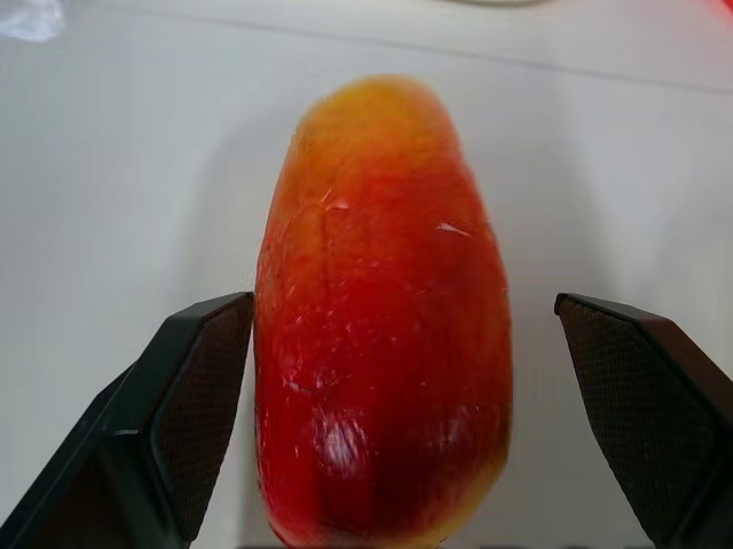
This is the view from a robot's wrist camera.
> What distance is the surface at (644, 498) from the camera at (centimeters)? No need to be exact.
7 cm
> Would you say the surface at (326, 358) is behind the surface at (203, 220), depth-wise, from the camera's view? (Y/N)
N
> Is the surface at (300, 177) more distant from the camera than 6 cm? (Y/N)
Y
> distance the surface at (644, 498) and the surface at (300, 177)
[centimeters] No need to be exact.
8 cm
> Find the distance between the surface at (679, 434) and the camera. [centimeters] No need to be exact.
6 cm
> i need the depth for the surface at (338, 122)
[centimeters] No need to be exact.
9 cm
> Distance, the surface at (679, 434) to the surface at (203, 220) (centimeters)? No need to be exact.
12 cm
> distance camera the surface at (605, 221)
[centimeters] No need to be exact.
14 cm
